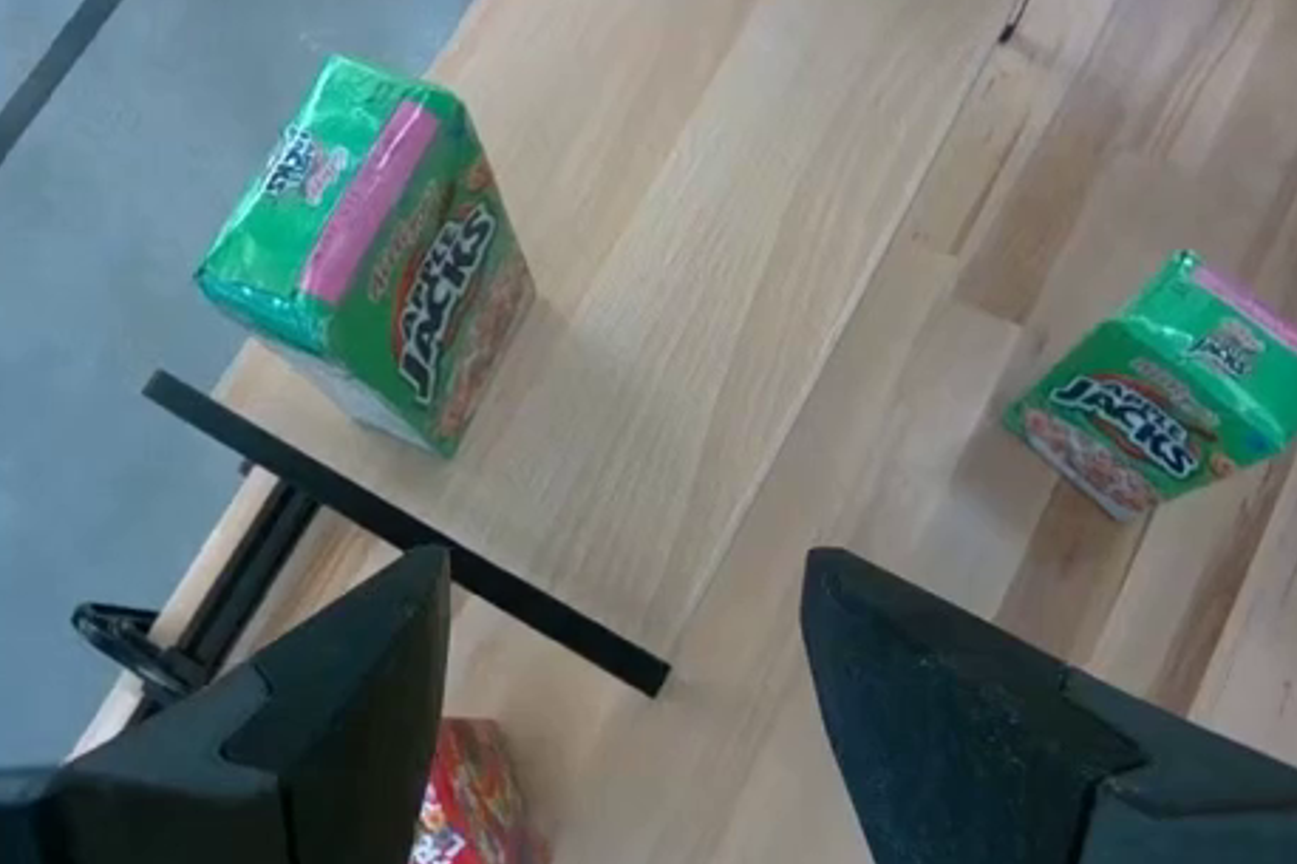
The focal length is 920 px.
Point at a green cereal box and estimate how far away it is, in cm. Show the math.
Position in the image: (1182, 395)
Edge pixels: (1106, 321), (1242, 465)
Apparent size = sqrt((1242 - 1106)^2 + (465 - 321)^2) = 198 px
Actual size: about 7.3 cm
Distance from the camera = focal length * actual size / apparent size = 920 * 7.3 / 198 = 33.9 cm
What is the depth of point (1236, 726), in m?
0.40
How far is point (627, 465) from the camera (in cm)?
31.9
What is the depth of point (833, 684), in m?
0.10
